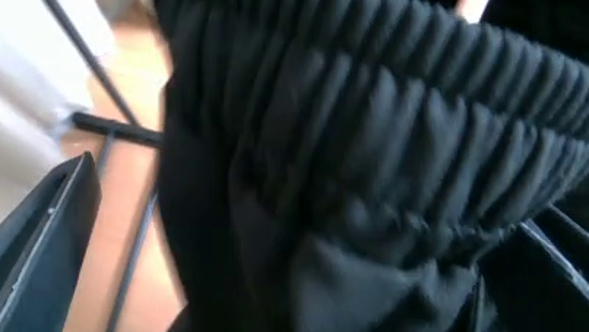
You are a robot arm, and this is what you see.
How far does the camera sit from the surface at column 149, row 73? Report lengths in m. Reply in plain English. 1.32 m, roughly.
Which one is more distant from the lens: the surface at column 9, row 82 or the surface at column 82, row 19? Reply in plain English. Looks like the surface at column 82, row 19.
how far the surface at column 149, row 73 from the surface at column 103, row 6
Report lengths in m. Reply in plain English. approx 0.23 m
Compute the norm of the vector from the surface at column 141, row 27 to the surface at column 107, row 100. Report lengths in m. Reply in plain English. About 0.24 m apart.
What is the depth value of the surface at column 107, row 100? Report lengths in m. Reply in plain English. I'd say 1.29 m.
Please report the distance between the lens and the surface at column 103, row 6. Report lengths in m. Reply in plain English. Looks like 1.31 m.
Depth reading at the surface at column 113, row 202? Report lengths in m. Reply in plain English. I'd say 1.20 m.
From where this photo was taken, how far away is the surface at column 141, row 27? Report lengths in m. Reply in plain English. Roughly 1.36 m.
